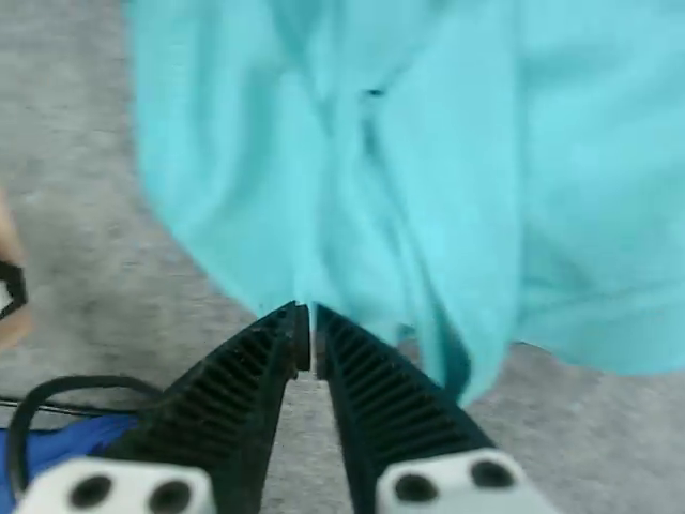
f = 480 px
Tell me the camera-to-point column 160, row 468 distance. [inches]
approximately 2.9 inches
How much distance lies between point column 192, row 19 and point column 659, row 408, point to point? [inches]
approximately 9.0 inches
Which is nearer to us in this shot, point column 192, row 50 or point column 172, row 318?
point column 192, row 50
